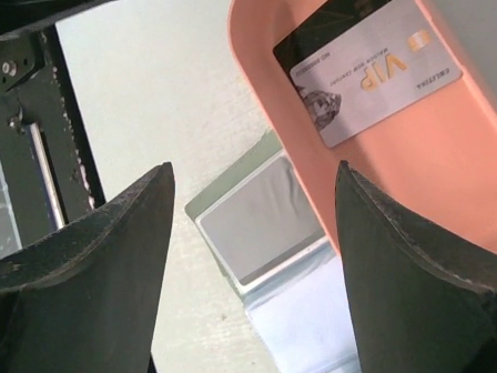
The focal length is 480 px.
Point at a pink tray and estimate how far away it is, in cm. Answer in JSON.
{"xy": [442, 154], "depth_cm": 25.1}
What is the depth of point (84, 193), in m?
0.417
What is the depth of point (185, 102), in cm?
35.2
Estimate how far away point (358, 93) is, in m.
0.272
